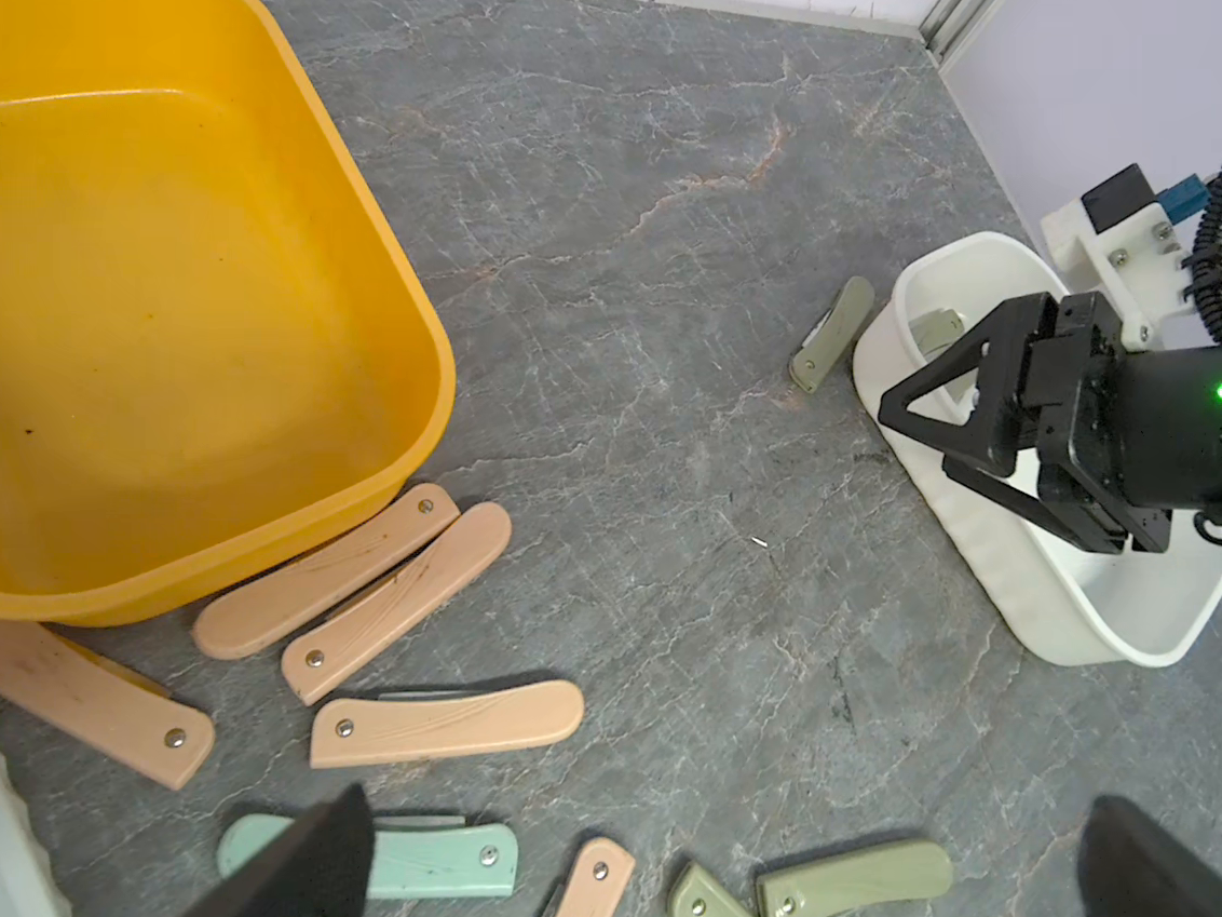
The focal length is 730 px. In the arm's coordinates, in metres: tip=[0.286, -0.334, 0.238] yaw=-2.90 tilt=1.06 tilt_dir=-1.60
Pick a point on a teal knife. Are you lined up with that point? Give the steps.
Teal knife: at (445, 857)
Spot straight below the gripper: (451, 874)
Gap right in the picture ≈ -0.003 m
Gap up in the picture ≈ 0.006 m
Picture right, in the arm's axes = (cos(yaw), sin(yaw)) = (cos(-2.90), sin(-2.90)) = (-0.971, -0.239)
Picture up, in the arm's axes = (-sin(yaw), cos(yaw)) = (0.239, -0.971)
Move = gap right × picture right + gap up × picture up = -0.003 × (-0.971, -0.239) + 0.006 × (0.239, -0.971) = (0.004, -0.005) m
Target = tip + move = (0.286, -0.334) + (0.004, -0.005) = (0.290, -0.339) m
Distance to move = √(0.004² + (-0.005)²) = 0.006 m
Lined up (within 0.02 m)? 0.006 < 0.02, so yes
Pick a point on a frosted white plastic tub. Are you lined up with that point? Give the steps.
Frosted white plastic tub: at (1077, 599)
Spot straight below the gripper: (451, 874)
Gap right in the picture ≈ 0.278 m
Gap up in the picture ≈ 0.113 m
Picture right, in the arm's axes = (cos(yaw), sin(yaw)) = (cos(-2.90), sin(-2.90)) = (-0.971, -0.239)
Picture up, in the arm's axes = (-sin(yaw), cos(yaw)) = (0.239, -0.971)
Move = gap right × picture right + gap up × picture up = 0.278 × (-0.971, -0.239) + 0.113 × (0.239, -0.971) = (-0.243, -0.176) m
Target = tip + move = (0.286, -0.334) + (-0.243, -0.176) = (0.043, -0.510) m
Distance to move = √((-0.243)² + (-0.176)²) = 0.300 m
Lined up (within 0.02 m)? 0.300 ≥ 0.02, so no
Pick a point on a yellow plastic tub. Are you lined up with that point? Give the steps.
Yellow plastic tub: at (113, 339)
Spot straight below the gripper: (451, 874)
Gap right in the picture ≈ -0.158 m
Gap up in the picture ≈ 0.173 m
Picture right, in the arm's axes = (cos(yaw), sin(yaw)) = (cos(-2.90), sin(-2.90)) = (-0.971, -0.239)
Picture up, in the arm's axes = (-sin(yaw), cos(yaw)) = (0.239, -0.971)
Move = gap right × picture right + gap up × picture up = -0.158 × (-0.971, -0.239) + 0.173 × (0.239, -0.971) = (0.195, -0.130) m
Target = tip + move = (0.286, -0.334) + (0.195, -0.130) = (0.481, -0.464) m
Distance to move = √(0.195² + (-0.130)²) = 0.234 m
Lined up (within 0.02 m)? 0.234 ≥ 0.02, so no
